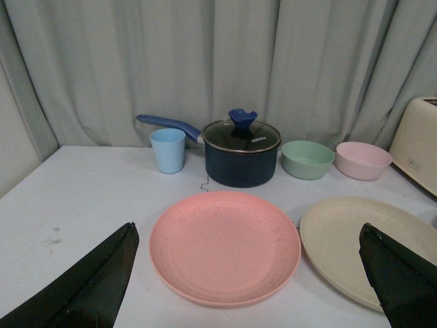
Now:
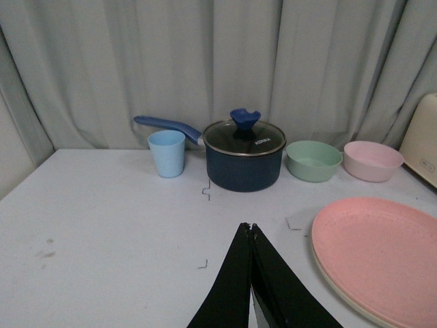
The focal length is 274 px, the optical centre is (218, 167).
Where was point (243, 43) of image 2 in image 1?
[241, 47]
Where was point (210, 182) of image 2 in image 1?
[208, 178]
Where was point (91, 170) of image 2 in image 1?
[95, 166]
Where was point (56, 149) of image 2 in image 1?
[61, 145]
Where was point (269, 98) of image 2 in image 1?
[265, 99]
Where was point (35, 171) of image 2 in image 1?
[40, 166]
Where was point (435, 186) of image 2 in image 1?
[421, 185]
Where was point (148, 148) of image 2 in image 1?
[149, 146]
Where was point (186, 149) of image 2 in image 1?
[186, 148]
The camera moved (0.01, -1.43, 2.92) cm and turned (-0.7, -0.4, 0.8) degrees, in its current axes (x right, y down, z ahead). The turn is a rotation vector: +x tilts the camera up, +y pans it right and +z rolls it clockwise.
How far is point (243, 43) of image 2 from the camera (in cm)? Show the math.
Same point in image 1: (241, 47)
Lens distortion: small
Corrected for the turn = (241, 47) rotated by (0.7, 0.4, -0.8) degrees = (241, 43)
Shift in x = 241 - 243 = -2 px, too small to triangulate
Estimated depth ≈ 52.4 cm
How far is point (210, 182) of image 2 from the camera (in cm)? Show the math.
Same point in image 1: (208, 178)
Lens distortion: small
Corrected for the turn = (208, 178) rotated by (0.7, 0.4, -0.8) degrees = (210, 175)
Shift in y = 175 - 182 = -7 px, too small to triangulate
Estimated depth ≈ 57.6 cm
